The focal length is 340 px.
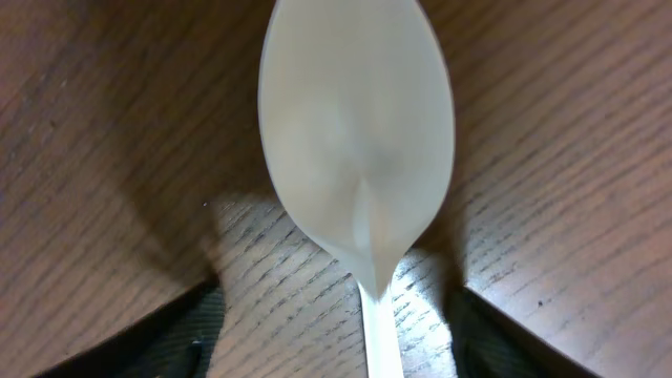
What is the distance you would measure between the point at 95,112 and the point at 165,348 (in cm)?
5.3

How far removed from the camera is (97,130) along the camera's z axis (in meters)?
0.077

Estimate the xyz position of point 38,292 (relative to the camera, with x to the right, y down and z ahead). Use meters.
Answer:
(-0.084, 0.030, 0.097)

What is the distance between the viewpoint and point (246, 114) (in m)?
0.075

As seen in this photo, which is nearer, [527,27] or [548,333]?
[527,27]

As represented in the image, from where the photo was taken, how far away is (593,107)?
0.073 meters

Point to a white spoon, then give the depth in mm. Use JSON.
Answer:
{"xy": [357, 137], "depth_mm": 74}

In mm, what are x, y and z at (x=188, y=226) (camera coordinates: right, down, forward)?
(-37, 10, 87)

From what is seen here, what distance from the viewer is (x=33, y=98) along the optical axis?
75 millimetres

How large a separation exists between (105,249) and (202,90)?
5.2cm

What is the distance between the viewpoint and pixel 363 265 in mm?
87

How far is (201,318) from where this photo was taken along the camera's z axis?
0.277ft

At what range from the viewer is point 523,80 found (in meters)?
0.071

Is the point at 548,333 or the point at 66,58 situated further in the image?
the point at 548,333

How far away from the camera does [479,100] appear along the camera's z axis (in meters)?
0.073

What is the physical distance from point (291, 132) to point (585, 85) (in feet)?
0.206

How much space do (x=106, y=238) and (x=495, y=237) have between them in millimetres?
101
